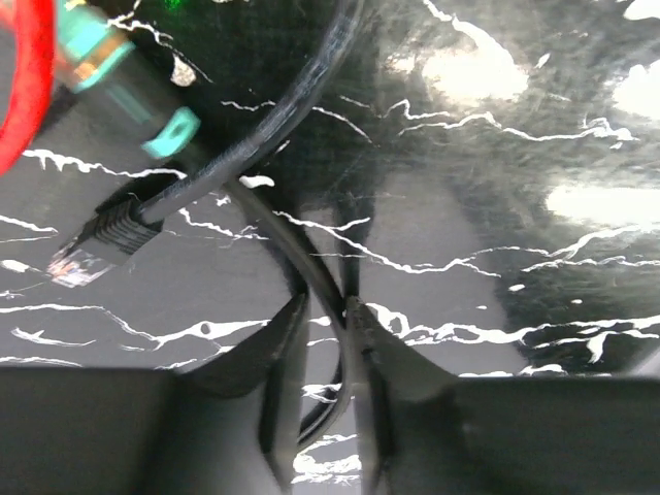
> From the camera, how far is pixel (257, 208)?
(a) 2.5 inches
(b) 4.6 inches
b
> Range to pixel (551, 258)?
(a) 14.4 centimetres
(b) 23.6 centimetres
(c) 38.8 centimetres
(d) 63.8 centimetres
a
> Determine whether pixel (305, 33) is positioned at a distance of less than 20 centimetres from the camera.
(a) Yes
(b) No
a
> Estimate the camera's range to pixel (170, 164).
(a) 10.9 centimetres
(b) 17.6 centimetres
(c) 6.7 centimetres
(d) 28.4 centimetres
a
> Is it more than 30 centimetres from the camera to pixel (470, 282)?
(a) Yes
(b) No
b
